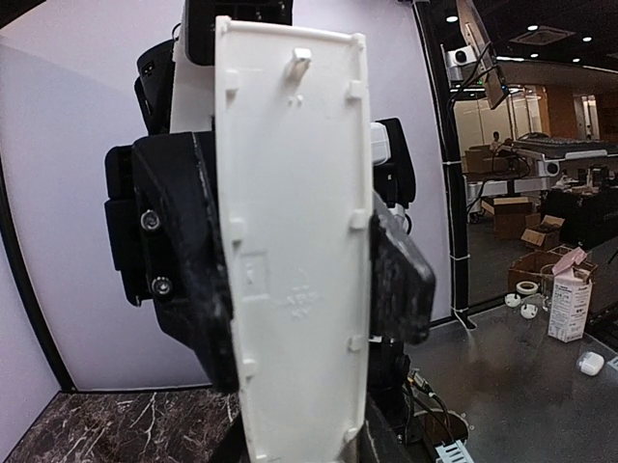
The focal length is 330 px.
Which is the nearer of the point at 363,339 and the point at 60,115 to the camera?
the point at 363,339

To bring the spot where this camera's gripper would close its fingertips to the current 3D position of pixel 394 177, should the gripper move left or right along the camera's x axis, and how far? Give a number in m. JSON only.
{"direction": "right", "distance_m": 0.123}

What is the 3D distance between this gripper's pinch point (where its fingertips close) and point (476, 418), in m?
0.471

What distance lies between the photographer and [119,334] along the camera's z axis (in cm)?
66.7

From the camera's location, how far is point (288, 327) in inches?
2.41

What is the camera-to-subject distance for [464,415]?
41.6 centimetres

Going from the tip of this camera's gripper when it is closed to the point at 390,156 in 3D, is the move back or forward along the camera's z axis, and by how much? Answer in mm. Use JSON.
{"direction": "forward", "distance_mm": 326}

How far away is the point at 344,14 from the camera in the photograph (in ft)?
1.810

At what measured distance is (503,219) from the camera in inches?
124.83

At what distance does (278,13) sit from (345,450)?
13.6 cm

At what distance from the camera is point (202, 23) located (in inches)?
3.75

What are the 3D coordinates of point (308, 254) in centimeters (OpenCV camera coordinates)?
(0.1, 0.4, 5.8)

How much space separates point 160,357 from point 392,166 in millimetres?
636

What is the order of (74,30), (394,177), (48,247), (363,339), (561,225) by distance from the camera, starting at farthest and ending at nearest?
(561,225)
(48,247)
(74,30)
(394,177)
(363,339)

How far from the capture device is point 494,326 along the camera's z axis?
0.620m

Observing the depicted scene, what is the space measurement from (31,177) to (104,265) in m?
0.284

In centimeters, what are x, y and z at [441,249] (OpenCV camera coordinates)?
(30.2, 3.5, 66.8)

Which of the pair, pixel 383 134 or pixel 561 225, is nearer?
pixel 383 134

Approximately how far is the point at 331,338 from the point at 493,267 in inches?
115.91

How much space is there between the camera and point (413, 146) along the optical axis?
0.616 meters

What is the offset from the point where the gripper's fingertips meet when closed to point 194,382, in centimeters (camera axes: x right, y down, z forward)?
(-25.3, 29.8, 60.7)

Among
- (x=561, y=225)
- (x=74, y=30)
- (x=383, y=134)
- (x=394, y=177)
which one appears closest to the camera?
(x=383, y=134)

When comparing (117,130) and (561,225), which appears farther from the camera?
(561,225)

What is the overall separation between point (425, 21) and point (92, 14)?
708 millimetres

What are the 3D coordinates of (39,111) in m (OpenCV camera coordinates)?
(-0.590, -0.274, 0.550)

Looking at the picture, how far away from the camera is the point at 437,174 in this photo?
2.072 ft

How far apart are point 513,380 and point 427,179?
420 mm
